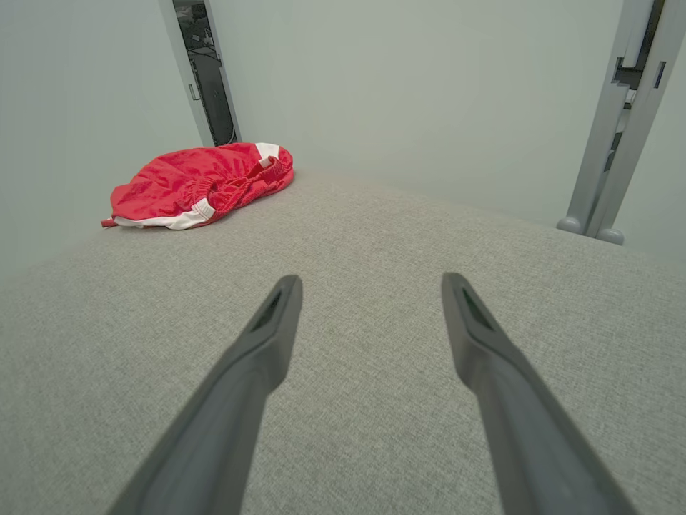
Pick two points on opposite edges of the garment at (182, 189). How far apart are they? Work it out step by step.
True span ≈ 24.0 cm
Endpoints: (111, 201), (293, 171)
Span in the image = sqrt((293 - 111)^2 + (201 - 171)^2) = 184 px
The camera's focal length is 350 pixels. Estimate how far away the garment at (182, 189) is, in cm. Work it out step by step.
Distance = focal length * true span / span in the image = 350 * 24.0 / 184 = 45.7 cm
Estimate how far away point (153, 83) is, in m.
0.760
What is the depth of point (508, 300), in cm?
27.3
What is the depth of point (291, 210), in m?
0.437
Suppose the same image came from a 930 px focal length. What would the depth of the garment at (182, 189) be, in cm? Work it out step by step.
Distance = focal length * true span / span in the image = 930 * 24.0 / 184 = 121.3 cm
